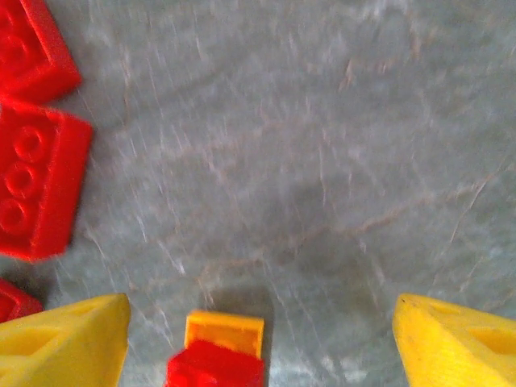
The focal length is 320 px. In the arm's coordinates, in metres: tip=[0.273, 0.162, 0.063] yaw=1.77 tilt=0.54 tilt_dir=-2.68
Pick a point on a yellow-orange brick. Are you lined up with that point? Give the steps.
Yellow-orange brick: pixel (226, 329)
Going straight down, the gripper lands at: (278, 277)
Offset right in the picture ≈ -0.020 m
Offset up in the picture ≈ -0.019 m
Picture right, in the arm's axes = (cos(yaw), sin(yaw)) = (cos(1.77), sin(1.77)) = (-0.198, 0.980)
Picture up, in the arm's axes = (-sin(yaw), cos(yaw)) = (-0.980, -0.198)
Move = offset right × picture right + offset up × picture up = -0.020 × (-0.198, 0.980) + (-0.019) × (-0.980, -0.198) = (0.023, -0.016) m
New position = tip + move = (0.273, 0.162) + (0.023, -0.016) = (0.296, 0.146) m
Distance to move = √(0.023² + (-0.016)²) = 0.028 m
Lined up (within 0.02 m)? 0.028 ≥ 0.02, so no
